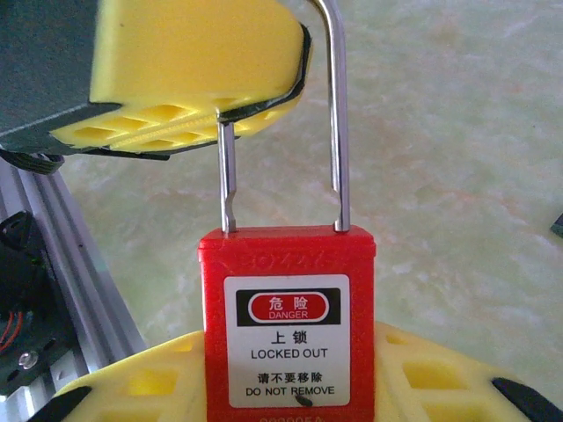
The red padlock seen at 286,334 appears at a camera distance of 7.2cm.
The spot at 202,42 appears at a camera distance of 6.3cm.
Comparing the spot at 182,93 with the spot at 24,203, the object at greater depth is the spot at 24,203.
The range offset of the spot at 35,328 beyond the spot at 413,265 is 5.8cm.
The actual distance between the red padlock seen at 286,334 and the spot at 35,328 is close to 32.7cm.
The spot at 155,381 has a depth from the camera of 6.8cm.
